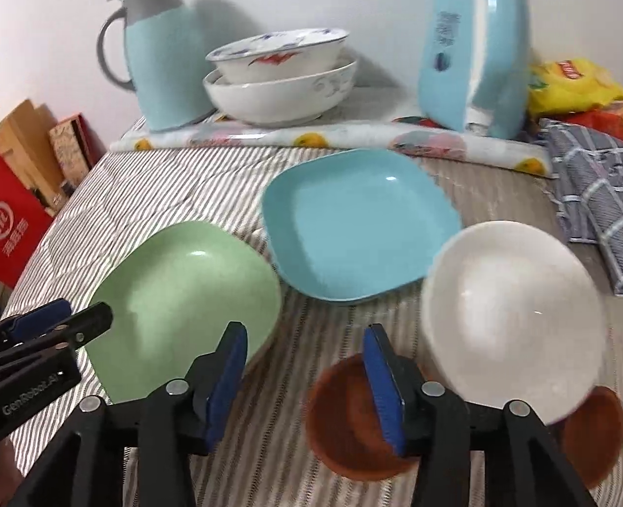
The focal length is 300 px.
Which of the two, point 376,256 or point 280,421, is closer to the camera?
point 280,421

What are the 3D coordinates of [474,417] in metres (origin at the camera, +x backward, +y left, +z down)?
(-0.068, -0.046, 0.046)

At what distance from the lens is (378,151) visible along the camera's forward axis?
0.26m

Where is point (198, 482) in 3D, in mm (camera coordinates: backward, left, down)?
(-142, 71, 147)

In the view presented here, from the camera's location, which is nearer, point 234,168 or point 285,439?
point 285,439

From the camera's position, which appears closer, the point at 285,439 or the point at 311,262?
the point at 285,439

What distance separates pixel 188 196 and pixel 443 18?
346 millimetres

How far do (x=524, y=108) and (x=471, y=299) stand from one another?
0.27 m

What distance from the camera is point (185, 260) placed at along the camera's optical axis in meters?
0.23

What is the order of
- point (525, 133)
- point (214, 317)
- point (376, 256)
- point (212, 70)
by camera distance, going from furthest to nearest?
point (212, 70) > point (525, 133) > point (376, 256) > point (214, 317)

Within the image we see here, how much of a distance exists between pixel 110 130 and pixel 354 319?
0.75m

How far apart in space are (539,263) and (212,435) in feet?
0.66

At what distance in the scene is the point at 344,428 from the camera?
0.503 feet

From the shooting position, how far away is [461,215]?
0.808 ft

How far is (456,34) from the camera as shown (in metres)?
0.23

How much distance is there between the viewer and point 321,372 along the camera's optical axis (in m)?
0.18

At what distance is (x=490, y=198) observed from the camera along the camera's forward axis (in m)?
0.25

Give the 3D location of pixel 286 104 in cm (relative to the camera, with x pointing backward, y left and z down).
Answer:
(-29.1, 2.6, -15.6)

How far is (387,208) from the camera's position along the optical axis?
250 millimetres

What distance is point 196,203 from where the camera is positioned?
29.3cm

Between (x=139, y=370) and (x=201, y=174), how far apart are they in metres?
0.23

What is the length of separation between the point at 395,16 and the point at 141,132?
0.43 metres

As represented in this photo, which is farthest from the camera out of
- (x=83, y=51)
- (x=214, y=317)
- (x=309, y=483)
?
(x=83, y=51)
